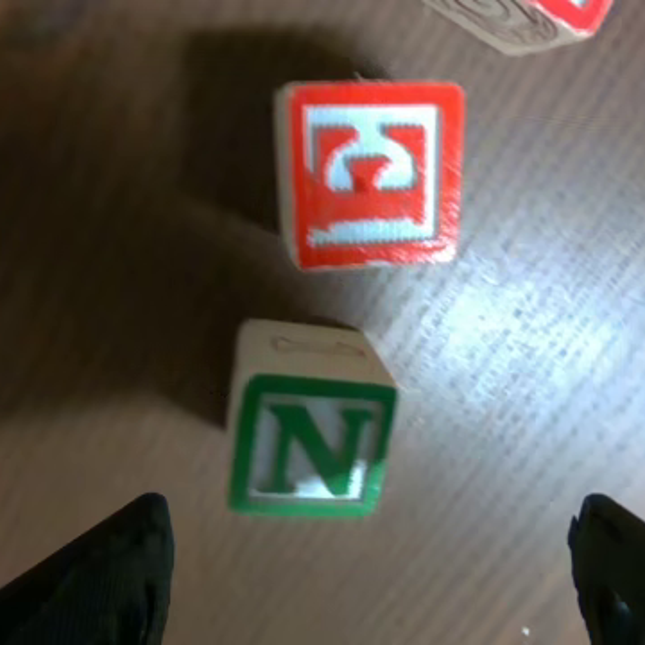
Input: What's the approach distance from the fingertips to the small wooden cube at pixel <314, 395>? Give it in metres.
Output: 0.018 metres
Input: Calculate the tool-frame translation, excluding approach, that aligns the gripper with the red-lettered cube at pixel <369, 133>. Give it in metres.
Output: 0.001 metres right, 0.058 metres up
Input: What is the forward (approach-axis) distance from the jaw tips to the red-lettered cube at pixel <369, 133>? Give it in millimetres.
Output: 28 millimetres
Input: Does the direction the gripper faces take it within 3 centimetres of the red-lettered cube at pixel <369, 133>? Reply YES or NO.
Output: NO
